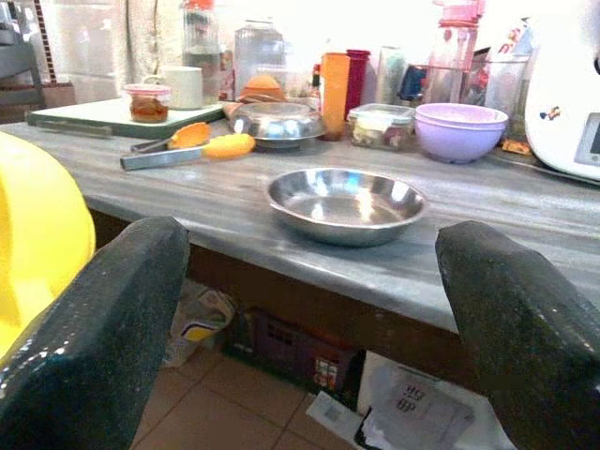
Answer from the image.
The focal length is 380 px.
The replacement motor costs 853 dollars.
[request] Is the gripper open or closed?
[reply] The gripper is open, with its two dark fingers spread wide apart.
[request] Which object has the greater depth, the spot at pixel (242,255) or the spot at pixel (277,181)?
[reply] spot at pixel (277,181)
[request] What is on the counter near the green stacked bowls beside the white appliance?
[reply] The stacked bowls beside the white appliance are light purple, not green, and a clear food container sits next to them.
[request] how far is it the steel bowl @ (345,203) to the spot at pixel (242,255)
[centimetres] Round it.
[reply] 13
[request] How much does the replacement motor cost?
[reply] The replacement motor costs 853 dollars.
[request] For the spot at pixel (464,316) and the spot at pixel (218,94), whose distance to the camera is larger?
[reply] spot at pixel (218,94)
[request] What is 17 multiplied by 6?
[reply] 17 multiplied by 6 is 102.
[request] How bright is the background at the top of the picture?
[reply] The background at the top is very bright and looks washed out.
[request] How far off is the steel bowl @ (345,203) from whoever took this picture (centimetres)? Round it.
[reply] 41
